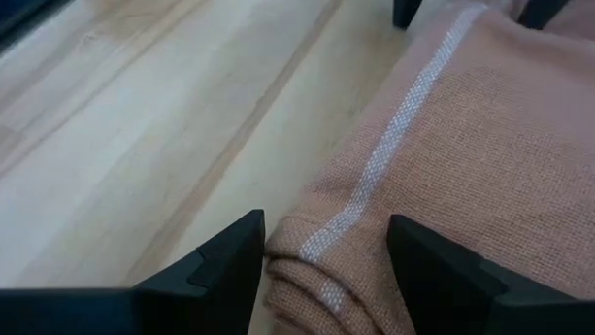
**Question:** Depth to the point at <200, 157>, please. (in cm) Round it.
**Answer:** approximately 14 cm

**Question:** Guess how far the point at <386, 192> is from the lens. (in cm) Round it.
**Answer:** approximately 11 cm

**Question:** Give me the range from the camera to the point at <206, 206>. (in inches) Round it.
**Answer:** approximately 5 in

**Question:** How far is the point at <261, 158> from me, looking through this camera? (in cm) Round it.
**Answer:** approximately 14 cm

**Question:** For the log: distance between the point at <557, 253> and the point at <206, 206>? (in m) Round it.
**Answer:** approximately 0.12 m

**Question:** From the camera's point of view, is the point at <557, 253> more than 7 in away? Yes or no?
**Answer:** no

